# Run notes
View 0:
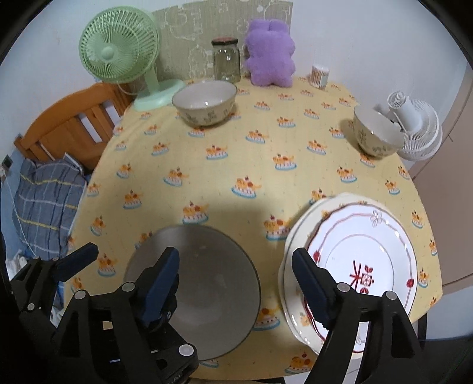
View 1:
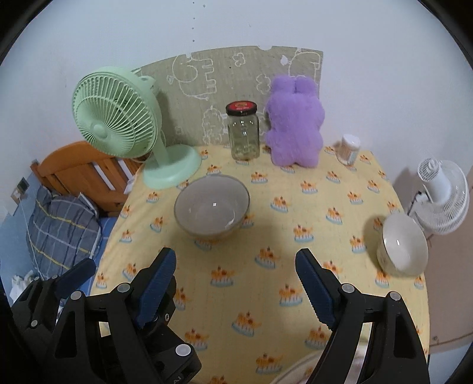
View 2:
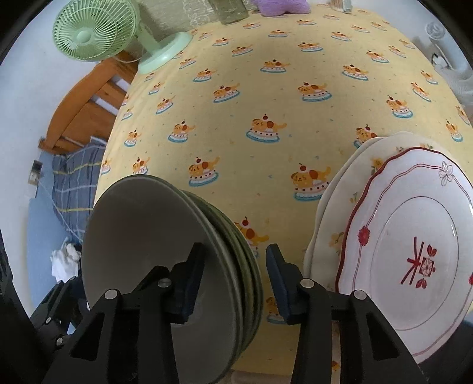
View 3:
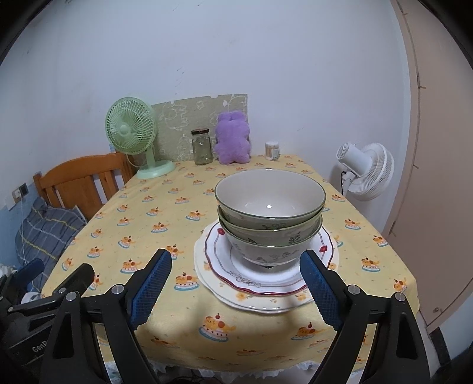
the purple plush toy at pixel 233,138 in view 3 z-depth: 65.7 centimetres.
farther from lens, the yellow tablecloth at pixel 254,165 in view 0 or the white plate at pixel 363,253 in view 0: The yellow tablecloth.
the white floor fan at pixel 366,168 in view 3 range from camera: 62.5 centimetres.
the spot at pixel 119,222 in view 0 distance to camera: 24.7 centimetres.
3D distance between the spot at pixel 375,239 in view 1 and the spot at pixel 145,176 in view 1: 56.0 centimetres.
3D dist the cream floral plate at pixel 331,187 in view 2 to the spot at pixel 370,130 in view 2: 10.2 centimetres.
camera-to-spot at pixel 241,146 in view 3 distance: 66.0 centimetres.
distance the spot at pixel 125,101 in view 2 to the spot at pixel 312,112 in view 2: 40.1 centimetres.
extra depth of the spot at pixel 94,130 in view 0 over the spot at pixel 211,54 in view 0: 16.0 centimetres.
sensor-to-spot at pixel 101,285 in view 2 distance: 10.1 centimetres.
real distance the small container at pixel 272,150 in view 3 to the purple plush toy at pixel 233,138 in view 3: 16.0 centimetres.
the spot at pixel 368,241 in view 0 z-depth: 18.7 centimetres.
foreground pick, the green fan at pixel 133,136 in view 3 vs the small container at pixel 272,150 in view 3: The green fan.
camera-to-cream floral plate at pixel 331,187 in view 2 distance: 11.4 centimetres.
